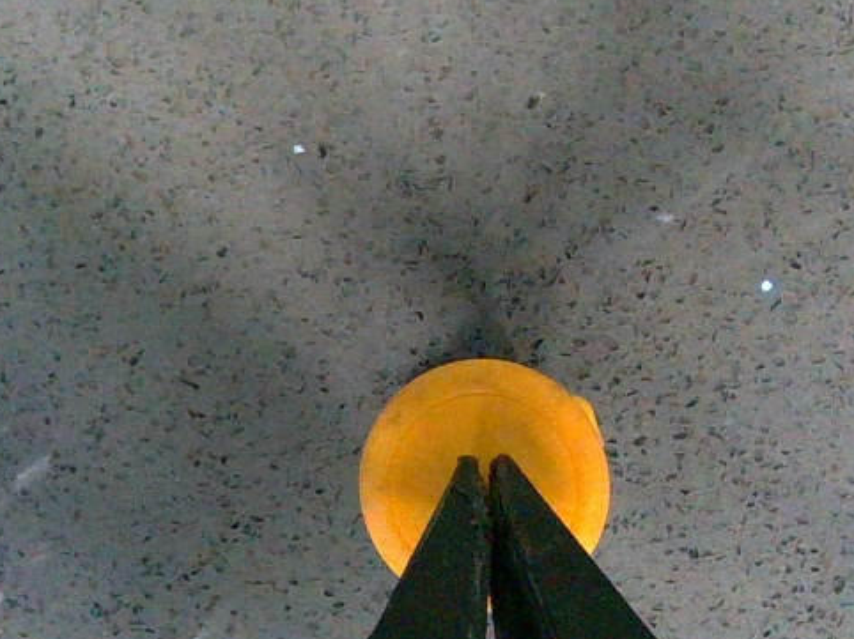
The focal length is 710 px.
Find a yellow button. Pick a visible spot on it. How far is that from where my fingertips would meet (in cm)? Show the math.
Where the fingertips would meet: at (484, 478), depth ≈ 10.0 cm
Yellow button: at (477, 408), depth ≈ 10.6 cm
Ahead = object depth - fingertip depth = 10.6 - 10.0 = 0.6 cm
Right of the fingertips ≈ -0.1 cm
Down from the fingertips ≈ -0.9 cm
Straight-line distance = √(ahead² + right² + down²) = √(0.6² + (-0.1)² + (-0.9)²) = 1.1 cm
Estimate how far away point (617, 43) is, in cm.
17.4
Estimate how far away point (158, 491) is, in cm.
17.2
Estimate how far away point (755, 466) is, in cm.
16.5
